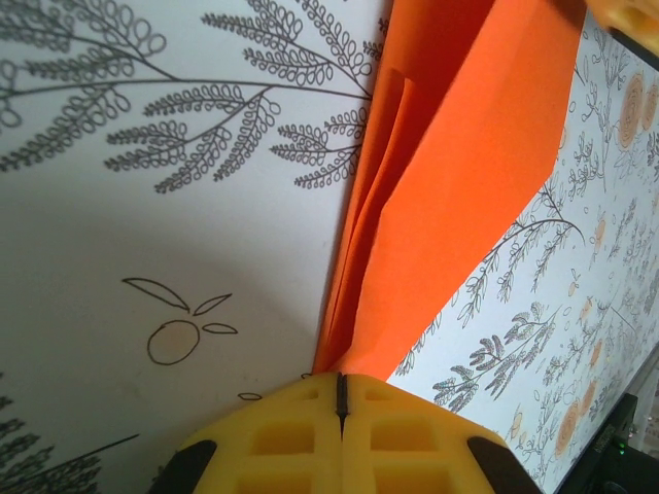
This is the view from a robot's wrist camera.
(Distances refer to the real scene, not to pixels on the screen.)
The vector from pixel x=458, y=262 to pixel x=231, y=276 has a length of 76 mm.
From the lens, pixel x=288, y=269 is about 79 mm away.
As for pixel x=297, y=263 and pixel x=458, y=262, the farther away is pixel x=458, y=262.
The real-world distance between pixel x=585, y=208 and pixel x=297, y=263 is approximately 177 mm.
As the crow flies, pixel x=416, y=77 to pixel x=288, y=269 is 54 mm.
Relative to pixel x=198, y=334, pixel x=416, y=77 is further back by 24 mm.
